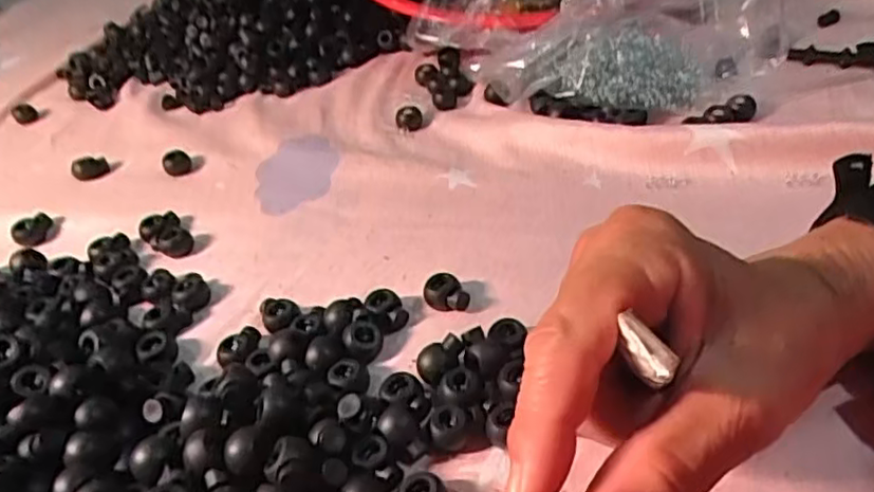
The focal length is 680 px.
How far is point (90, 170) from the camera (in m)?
0.462
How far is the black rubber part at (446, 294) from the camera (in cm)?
31.9
